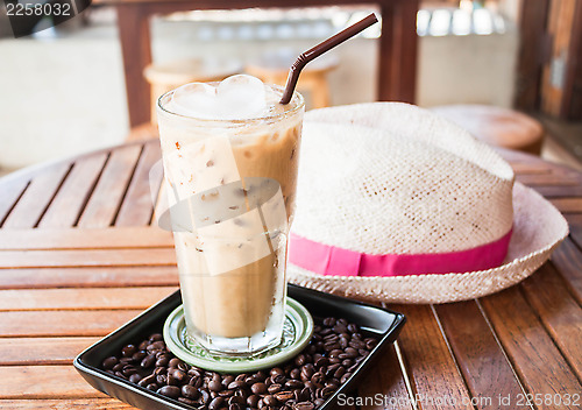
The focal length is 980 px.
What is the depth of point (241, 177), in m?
0.583
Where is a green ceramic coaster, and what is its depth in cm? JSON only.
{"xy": [234, 363], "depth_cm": 61.5}
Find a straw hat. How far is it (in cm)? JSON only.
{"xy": [411, 210], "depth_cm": 70.4}
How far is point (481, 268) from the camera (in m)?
0.731
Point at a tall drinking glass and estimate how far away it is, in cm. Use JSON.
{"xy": [232, 219], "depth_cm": 59.8}
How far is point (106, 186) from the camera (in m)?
0.956
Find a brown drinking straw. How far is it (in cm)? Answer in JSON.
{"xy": [320, 51], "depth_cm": 58.8}
